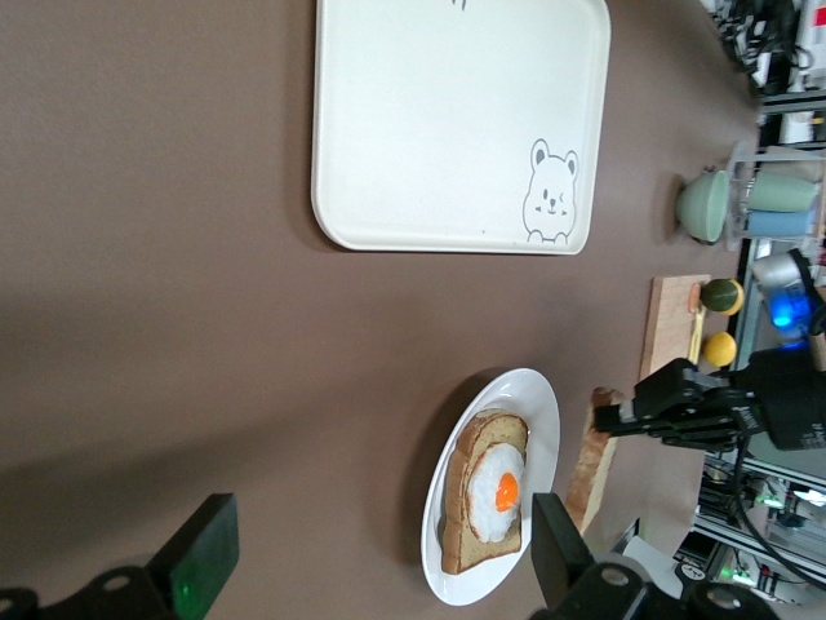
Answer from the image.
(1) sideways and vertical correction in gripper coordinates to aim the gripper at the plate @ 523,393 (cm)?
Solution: 11.3 cm to the right; 4.1 cm down
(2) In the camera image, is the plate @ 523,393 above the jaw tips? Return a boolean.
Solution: true
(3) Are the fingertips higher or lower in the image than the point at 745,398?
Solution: lower
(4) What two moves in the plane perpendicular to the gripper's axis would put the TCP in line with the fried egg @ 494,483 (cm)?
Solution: 8.0 cm to the right; 11.3 cm down
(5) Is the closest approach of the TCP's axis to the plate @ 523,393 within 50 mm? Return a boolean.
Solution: false
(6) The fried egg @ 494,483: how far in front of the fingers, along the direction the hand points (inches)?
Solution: 10.8 in
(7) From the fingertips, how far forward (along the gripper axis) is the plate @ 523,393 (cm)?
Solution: 31.9 cm
